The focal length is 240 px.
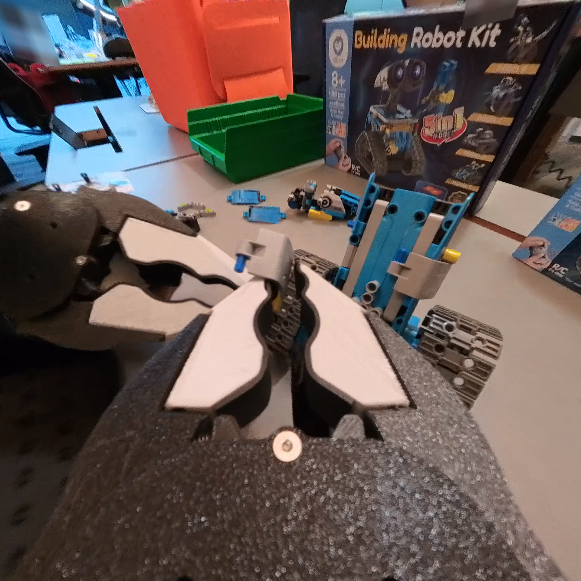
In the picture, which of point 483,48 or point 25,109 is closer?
point 483,48

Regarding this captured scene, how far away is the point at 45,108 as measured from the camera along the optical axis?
2.093m

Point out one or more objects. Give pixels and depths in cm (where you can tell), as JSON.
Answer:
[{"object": "yellow connector", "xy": [276, 302]}, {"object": "large kit box", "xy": [440, 94], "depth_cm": 32.7}, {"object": "green bin", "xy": [260, 138], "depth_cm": 46.9}, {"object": "small blue-white sub-assembly", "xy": [327, 204], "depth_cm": 37.4}, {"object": "orange case", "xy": [214, 56], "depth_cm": 52.1}]

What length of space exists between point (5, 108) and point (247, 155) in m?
3.104

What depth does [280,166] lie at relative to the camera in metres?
0.536

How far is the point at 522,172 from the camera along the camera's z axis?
1699mm

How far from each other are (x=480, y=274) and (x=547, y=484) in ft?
0.691

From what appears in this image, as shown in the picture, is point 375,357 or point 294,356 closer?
point 375,357

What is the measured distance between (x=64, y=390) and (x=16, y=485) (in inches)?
2.39

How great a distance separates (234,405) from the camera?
66 millimetres

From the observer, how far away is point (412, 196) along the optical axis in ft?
0.471

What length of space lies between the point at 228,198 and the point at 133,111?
1044mm

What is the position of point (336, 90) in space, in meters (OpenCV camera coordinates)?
(0.083, -0.359, 0.437)

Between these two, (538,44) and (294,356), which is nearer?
(294,356)

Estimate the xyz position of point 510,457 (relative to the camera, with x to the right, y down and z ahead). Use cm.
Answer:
(15.4, 11.6, 17.0)

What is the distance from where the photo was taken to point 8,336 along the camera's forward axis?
0.223 metres

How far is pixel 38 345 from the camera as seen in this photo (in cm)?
22.8

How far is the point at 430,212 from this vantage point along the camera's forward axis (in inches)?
5.61
